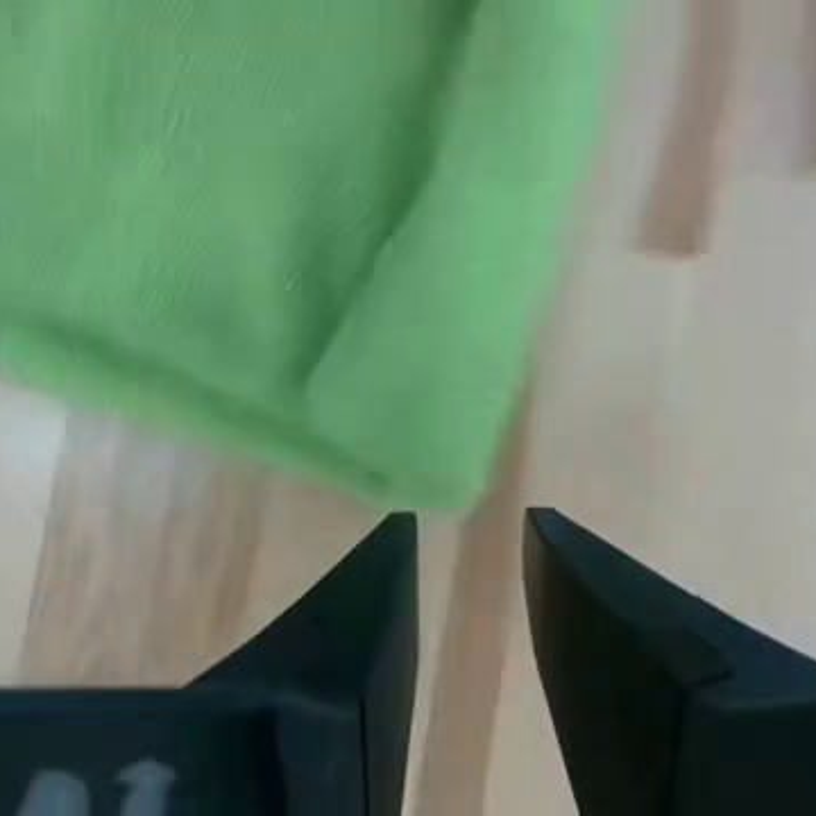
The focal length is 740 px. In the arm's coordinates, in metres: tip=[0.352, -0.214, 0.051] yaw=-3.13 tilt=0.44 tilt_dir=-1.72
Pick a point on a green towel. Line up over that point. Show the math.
Green towel: at (239, 189)
Spot straight below the gripper: (426, 521)
Gap right in the picture ≈ -0.042 m
Gap up in the picture ≈ 0.074 m
Picture right, in the arm's axes = (cos(yaw), sin(yaw)) = (cos(-3.13), sin(-3.13)) = (-1.000, -0.012)
Picture up, in the arm's axes = (-sin(yaw), cos(yaw)) = (0.012, -1.000)
Move = gap right × picture right + gap up × picture up = -0.042 × (-1.000, -0.012) + 0.074 × (0.012, -1.000) = (0.043, -0.073) m
Target = tip + move = (0.352, -0.214) + (0.043, -0.073) = (0.395, -0.287) m
Length of the move = √(0.043² + (-0.073)²) = 0.085 m
Lined up to begin with (within 0.02 m)? 0.085 ≥ 0.02, so no
